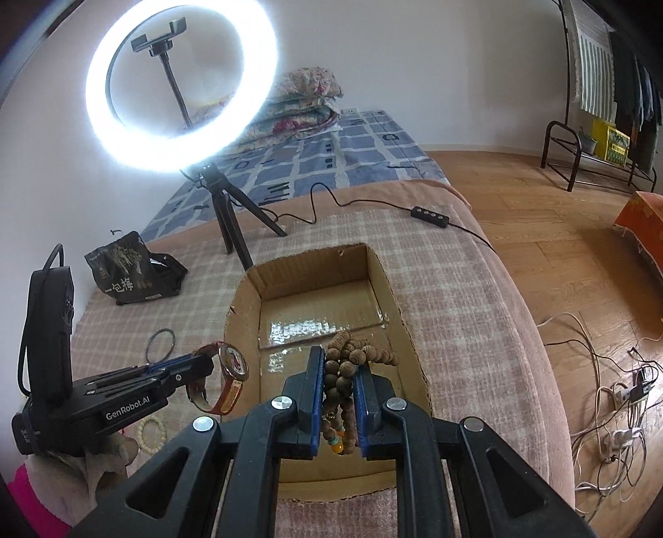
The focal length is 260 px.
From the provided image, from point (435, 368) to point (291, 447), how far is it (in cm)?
22.6

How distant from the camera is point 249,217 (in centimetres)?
53.2

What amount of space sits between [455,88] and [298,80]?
1019mm

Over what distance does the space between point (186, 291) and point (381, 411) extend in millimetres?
445

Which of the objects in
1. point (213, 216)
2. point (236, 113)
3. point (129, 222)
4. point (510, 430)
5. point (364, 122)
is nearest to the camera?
point (510, 430)

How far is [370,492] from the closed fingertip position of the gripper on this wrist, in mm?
112

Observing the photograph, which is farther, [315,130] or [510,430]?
[315,130]

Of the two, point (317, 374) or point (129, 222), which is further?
point (129, 222)

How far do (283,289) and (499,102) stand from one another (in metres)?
1.82

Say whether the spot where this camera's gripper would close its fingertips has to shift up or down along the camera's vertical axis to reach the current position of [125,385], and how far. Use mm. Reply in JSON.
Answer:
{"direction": "down", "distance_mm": 23}

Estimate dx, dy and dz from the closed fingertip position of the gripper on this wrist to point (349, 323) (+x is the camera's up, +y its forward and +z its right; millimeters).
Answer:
(-6, 170, 18)

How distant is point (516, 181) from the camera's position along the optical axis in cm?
105.8

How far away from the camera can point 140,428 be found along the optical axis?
0.795 ft

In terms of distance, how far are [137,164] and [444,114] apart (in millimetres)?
1649

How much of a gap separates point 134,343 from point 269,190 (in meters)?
0.51

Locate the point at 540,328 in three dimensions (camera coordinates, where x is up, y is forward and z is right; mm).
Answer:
(-116, 544, 589)

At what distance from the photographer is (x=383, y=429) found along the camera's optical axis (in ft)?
0.22

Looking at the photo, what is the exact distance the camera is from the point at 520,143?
1239 millimetres

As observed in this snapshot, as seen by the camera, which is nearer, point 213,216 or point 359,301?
point 359,301

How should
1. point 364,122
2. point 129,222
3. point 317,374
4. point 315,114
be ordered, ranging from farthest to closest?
point 364,122, point 315,114, point 129,222, point 317,374

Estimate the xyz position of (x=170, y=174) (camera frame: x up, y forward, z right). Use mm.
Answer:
(511, 890, -729)

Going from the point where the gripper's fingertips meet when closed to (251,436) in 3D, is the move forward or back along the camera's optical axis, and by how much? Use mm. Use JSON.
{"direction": "back", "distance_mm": 70}

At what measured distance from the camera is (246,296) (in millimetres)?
309

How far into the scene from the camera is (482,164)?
1.21 m

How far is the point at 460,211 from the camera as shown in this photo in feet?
1.41

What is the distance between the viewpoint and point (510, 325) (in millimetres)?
252

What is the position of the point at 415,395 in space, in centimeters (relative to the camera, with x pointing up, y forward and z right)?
(-9.4, 20.0, 7.1)
